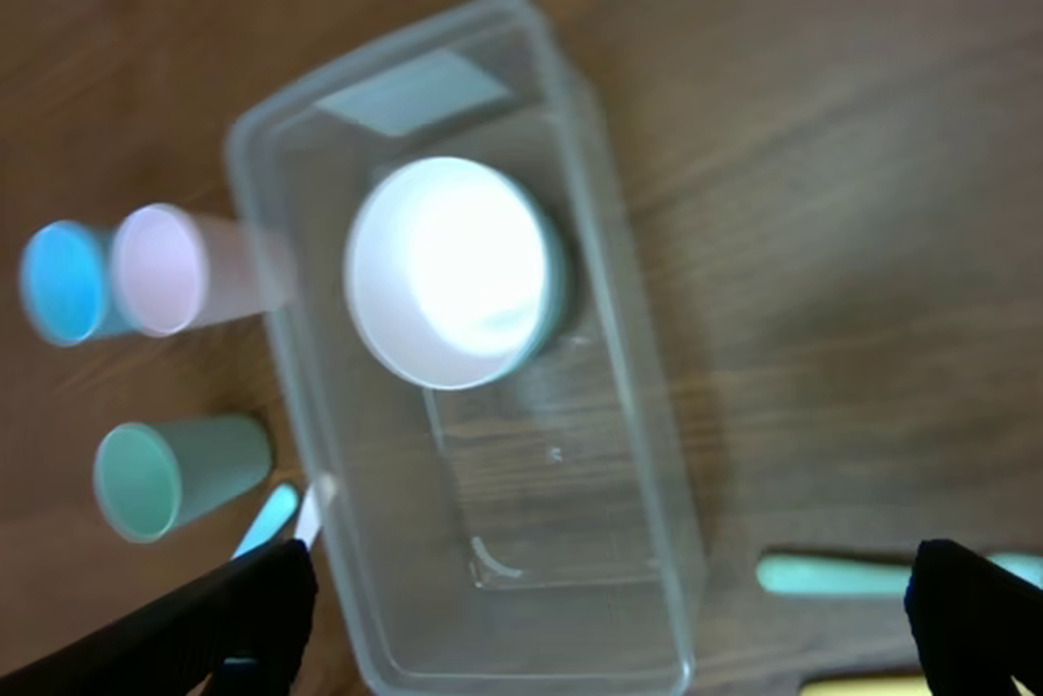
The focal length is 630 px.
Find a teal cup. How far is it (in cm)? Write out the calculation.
Location: (174, 466)
Edge pixels: (158, 424), (205, 513)
Apparent size = √((205 - 158)² + (513 - 424)²) = 101 px
Real size ≈ 6.7 cm
Depth = focal length · real size / apparent size = 630 · 6.7 / 101 = 41.8 cm
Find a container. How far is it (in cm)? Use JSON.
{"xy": [514, 542], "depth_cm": 40.9}
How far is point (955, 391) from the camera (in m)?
0.31
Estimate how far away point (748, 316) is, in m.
0.34
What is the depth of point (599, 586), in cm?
39.2
